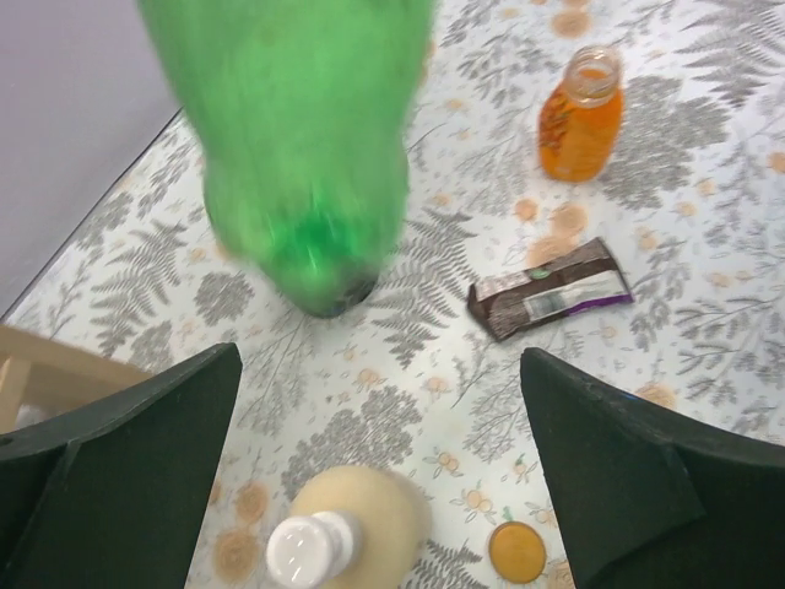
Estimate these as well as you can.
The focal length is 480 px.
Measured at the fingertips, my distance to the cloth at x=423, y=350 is 0.271 m.
